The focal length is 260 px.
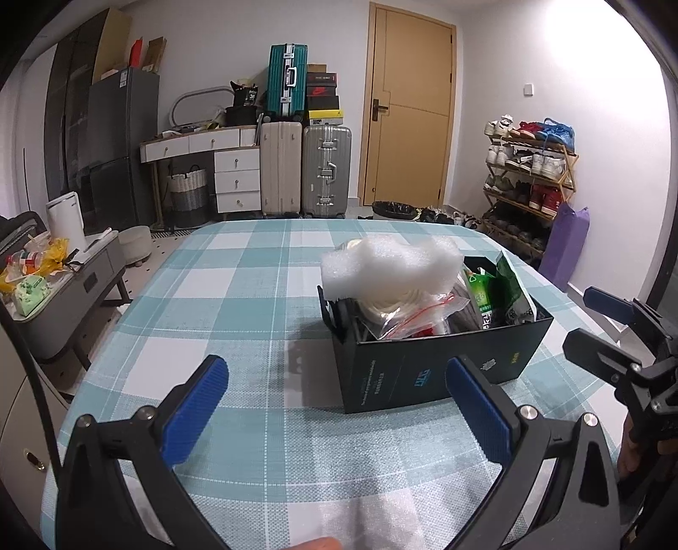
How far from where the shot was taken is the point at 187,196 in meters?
1.642

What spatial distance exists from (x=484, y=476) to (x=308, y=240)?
1.391 feet

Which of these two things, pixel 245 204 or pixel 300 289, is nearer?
pixel 300 289

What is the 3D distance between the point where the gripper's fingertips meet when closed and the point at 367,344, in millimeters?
18

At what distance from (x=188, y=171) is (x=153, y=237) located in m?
0.666

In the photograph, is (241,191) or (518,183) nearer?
(518,183)

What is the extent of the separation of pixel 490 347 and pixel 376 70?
2512 millimetres

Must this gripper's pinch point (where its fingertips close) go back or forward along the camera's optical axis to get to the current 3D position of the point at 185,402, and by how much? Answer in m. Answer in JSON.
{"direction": "back", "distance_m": 0.064}

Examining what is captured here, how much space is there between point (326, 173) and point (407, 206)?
0.700 meters

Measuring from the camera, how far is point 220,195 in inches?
68.14

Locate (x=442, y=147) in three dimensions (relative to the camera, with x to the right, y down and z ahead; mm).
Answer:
(1049, -1349, 2217)

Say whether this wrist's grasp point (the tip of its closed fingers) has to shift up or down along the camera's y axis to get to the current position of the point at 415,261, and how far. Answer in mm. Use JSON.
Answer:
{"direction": "up", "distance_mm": 47}

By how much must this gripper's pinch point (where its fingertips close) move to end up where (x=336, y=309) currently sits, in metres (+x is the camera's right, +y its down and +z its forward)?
(-0.001, -0.015, 0.047)

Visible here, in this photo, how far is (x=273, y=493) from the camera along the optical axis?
113 millimetres

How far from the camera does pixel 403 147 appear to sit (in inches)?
85.84

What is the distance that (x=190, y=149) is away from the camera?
1.486 metres

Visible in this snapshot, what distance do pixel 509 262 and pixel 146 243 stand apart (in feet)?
5.461

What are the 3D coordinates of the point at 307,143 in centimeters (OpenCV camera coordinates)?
(-21.0, -97.1, 163.5)

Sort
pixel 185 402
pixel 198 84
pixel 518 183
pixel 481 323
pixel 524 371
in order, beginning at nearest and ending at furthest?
pixel 185 402
pixel 481 323
pixel 524 371
pixel 518 183
pixel 198 84

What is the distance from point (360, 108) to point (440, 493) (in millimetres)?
2475

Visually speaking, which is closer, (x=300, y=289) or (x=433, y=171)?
(x=300, y=289)

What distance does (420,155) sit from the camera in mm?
2240

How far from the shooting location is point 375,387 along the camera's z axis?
159mm

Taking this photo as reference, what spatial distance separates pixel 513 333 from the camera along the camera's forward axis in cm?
15.7

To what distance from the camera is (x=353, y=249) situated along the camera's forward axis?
0.156 metres

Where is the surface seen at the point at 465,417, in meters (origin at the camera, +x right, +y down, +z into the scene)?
(0.052, 0.056, 0.086)

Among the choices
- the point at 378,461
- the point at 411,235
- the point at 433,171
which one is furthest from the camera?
the point at 433,171
